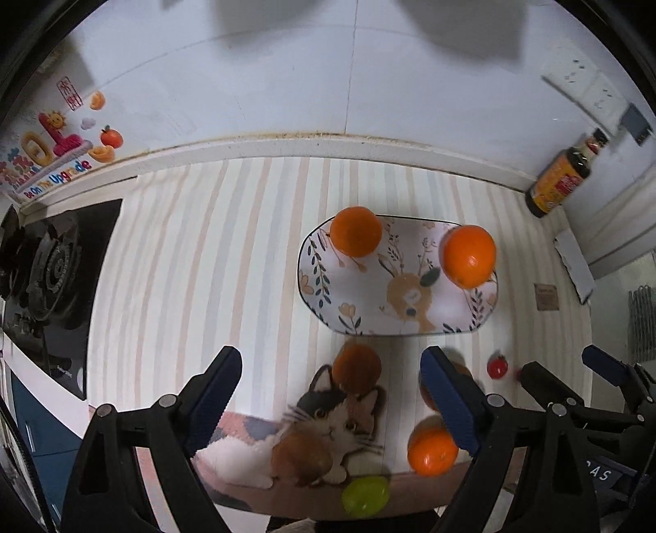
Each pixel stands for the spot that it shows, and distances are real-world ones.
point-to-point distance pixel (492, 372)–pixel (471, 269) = 6 inches
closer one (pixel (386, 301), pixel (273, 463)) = Pixel (273, 463)
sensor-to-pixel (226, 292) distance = 12 inches
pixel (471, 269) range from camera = 10 inches
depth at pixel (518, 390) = 11 inches
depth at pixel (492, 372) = 11 inches
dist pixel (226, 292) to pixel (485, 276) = 13 inches
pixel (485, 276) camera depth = 11 inches
